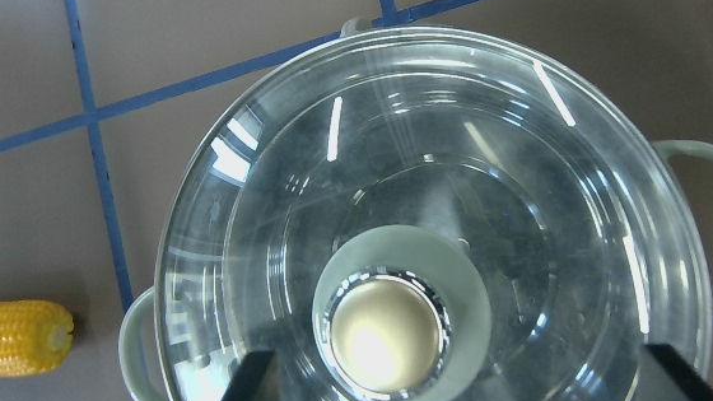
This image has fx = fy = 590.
side shift to align with the corn (cm)	left: 27.2
the lid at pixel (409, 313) offset from gripper (L/R) (cm)	left: 1.3
TCP to the lid along tool axis (cm)	4.3
